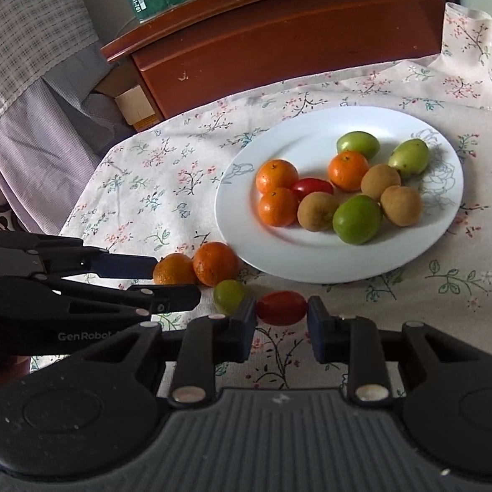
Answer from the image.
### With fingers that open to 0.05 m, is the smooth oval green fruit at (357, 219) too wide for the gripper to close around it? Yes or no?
No.

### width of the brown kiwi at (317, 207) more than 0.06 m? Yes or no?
No.

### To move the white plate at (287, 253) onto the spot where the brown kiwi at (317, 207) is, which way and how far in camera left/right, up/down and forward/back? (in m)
0.020 m to the right, then 0.030 m up, then 0.003 m back.

